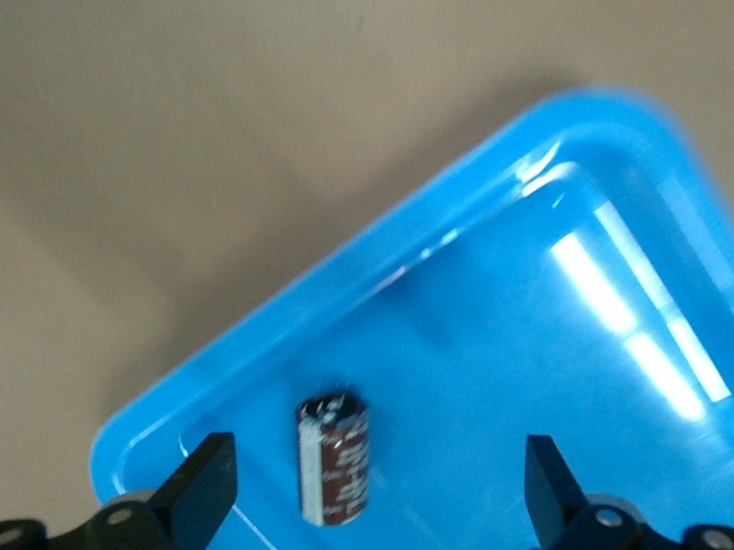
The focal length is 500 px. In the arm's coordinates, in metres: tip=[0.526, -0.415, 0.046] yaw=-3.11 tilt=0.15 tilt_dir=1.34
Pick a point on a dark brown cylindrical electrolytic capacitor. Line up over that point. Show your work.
Dark brown cylindrical electrolytic capacitor: pixel (333, 422)
Spot straight below the gripper: (391, 394)
Error right in the picture ≈ -0.023 m
Error up in the picture ≈ -0.006 m
Picture right, in the arm's axes = (cos(yaw), sin(yaw)) = (cos(-3.11), sin(-3.11)) = (-1.000, -0.032)
Picture up, in the arm's axes = (-sin(yaw), cos(yaw)) = (0.032, -1.000)
Move = error right × picture right + error up × picture up = -0.023 × (-1.000, -0.032) + (-0.006) × (0.032, -1.000) = (0.023, 0.007) m
New position = tip + move = (0.526, -0.415) + (0.023, 0.007) = (0.549, -0.408) m
Length of the move = √(0.023² + 0.007²) = 0.024 m
Lined up before moving (within 0.02 m)? 0.024 ≥ 0.02, so no
